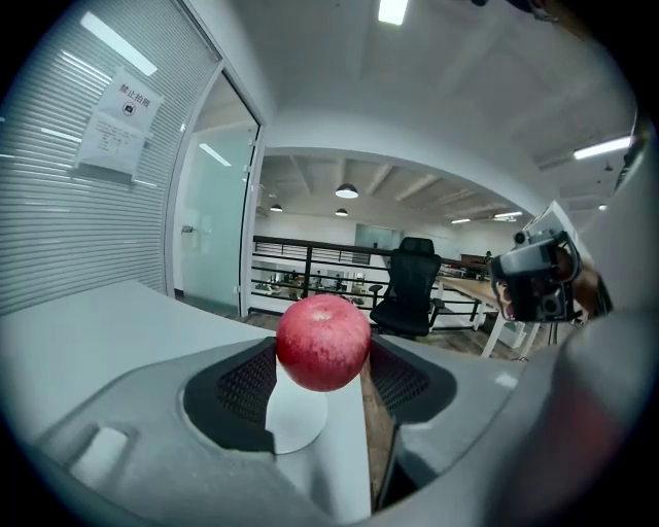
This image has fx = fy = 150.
Depth to the point at [442, 137], please. [feet] Round it.
=> 5
Estimate the distance between the camera and the point at [438, 160]. [feet] Round it.
=> 5
Which sits closer to the camera, the point at [276, 123] or the point at [319, 192], in this frame?
=> point at [276, 123]
